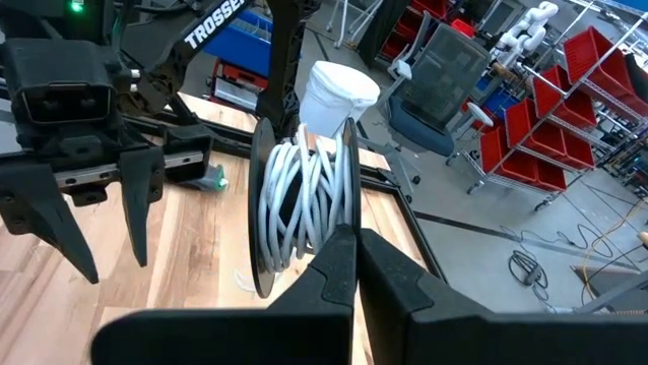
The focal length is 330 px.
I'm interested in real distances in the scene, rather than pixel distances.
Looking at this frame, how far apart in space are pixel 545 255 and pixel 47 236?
3.521 m

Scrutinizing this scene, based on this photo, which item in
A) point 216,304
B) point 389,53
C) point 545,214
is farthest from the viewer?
point 389,53

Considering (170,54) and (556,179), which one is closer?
(170,54)

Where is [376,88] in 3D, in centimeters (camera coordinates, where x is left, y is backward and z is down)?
(-31.8, -199.0, -56.6)

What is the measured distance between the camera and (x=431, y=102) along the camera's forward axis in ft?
7.746

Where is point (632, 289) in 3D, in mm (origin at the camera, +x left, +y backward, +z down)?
(-2161, -2271, 747)

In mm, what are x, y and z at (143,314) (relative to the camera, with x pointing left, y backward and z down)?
(19, -35, 14)

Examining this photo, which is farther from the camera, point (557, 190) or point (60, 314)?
point (557, 190)

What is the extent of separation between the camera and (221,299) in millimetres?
455

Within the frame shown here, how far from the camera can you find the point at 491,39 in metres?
3.331

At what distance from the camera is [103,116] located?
0.230 m

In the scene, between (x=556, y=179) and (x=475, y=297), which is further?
(x=556, y=179)

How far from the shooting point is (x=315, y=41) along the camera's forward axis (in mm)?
4287

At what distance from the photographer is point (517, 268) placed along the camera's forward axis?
2513 millimetres

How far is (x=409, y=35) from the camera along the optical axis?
443.7 centimetres

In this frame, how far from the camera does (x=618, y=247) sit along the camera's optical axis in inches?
148.86

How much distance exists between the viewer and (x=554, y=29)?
9.806 ft

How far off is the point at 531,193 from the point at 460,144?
124.4cm

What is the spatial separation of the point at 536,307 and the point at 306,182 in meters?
2.755

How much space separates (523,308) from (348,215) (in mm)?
2595

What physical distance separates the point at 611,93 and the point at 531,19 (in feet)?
2.959

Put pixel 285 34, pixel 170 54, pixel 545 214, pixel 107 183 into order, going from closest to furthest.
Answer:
pixel 107 183 < pixel 170 54 < pixel 285 34 < pixel 545 214

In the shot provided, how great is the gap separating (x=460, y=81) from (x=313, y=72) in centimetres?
113.9
